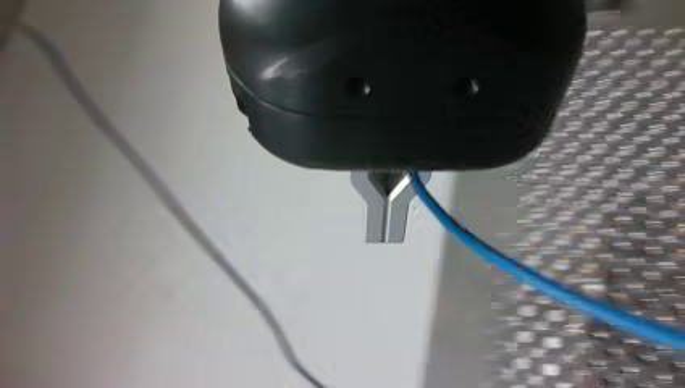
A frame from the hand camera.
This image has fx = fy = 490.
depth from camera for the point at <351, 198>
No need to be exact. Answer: Depth: 48 centimeters.
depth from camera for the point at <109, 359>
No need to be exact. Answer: Depth: 52 centimeters.
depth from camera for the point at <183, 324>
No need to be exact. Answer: Depth: 50 centimeters.
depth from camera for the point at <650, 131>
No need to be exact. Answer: Depth: 39 centimeters.
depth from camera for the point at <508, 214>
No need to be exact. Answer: Depth: 41 centimeters.
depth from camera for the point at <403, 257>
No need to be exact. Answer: Depth: 44 centimeters.
